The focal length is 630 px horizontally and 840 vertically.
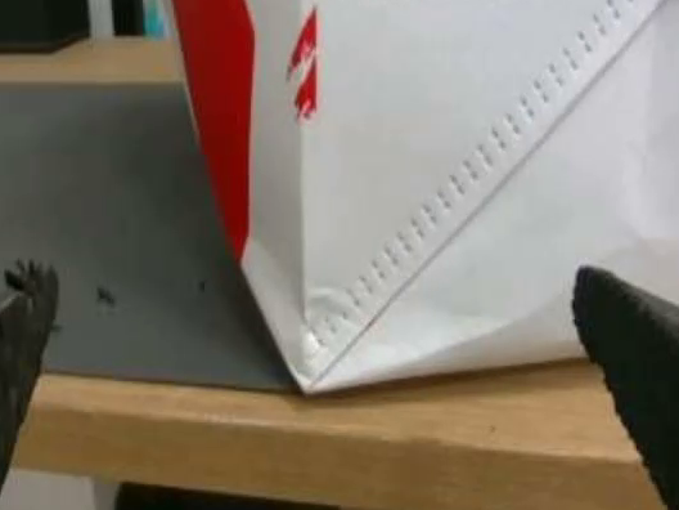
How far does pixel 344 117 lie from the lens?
0.616 ft

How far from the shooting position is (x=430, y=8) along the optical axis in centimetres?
18.3

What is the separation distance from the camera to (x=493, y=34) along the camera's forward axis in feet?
0.616

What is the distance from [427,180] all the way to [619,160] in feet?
0.195

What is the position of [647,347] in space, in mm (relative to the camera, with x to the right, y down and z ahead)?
(51, 12, 110)

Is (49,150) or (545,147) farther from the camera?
(49,150)

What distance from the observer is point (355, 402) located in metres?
0.197

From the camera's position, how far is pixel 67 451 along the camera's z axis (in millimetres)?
194

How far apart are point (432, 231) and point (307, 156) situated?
4.3 centimetres

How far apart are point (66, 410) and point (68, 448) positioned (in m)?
0.011

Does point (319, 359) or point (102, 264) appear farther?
point (102, 264)

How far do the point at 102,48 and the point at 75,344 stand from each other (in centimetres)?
61.9

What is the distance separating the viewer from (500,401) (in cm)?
20.2

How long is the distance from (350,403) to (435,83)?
7.6 cm

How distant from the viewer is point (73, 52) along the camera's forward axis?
2.459 ft

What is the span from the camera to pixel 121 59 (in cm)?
69.7

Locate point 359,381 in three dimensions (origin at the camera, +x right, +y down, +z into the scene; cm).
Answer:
(0.6, 3.0, 20.0)

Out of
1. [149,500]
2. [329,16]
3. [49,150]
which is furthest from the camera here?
[149,500]

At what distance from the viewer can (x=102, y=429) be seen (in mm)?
191

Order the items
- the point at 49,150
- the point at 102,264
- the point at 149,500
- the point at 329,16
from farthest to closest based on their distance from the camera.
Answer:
the point at 149,500 → the point at 49,150 → the point at 102,264 → the point at 329,16

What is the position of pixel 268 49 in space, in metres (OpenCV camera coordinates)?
(-0.022, -0.046, 0.190)

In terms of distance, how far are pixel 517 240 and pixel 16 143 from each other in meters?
0.371

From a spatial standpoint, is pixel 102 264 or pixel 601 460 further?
pixel 102 264
